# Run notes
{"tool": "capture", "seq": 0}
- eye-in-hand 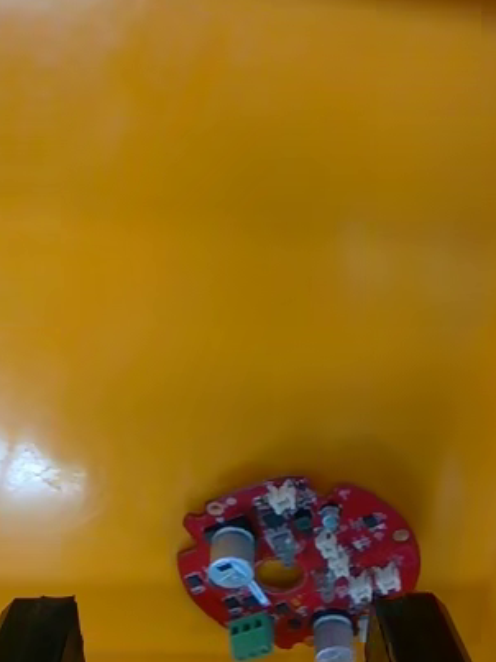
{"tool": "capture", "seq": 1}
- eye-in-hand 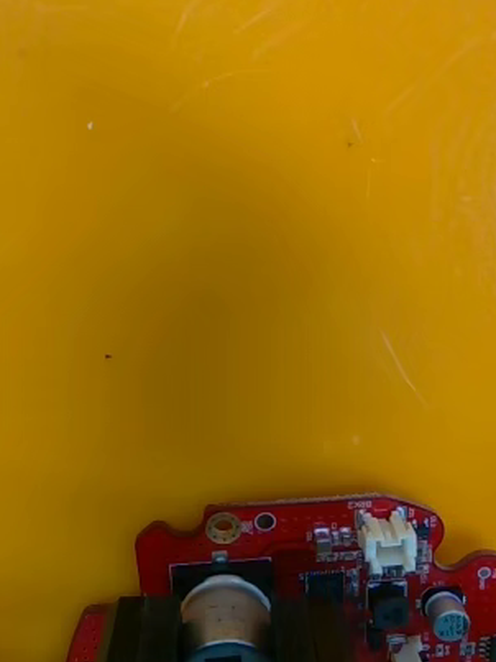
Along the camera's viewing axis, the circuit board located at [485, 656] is 4.8 inches out.
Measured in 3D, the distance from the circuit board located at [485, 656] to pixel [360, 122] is 3.9 inches.
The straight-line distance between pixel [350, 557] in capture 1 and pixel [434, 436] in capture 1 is 1.0 inches.
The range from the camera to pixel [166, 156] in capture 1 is 3.2 inches.
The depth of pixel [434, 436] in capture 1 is 4.4 inches.
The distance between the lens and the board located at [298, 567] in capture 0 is 9.8 inches.
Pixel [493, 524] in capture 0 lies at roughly 10.4 inches from the camera.
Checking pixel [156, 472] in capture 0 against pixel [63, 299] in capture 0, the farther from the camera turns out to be pixel [156, 472] in capture 0.
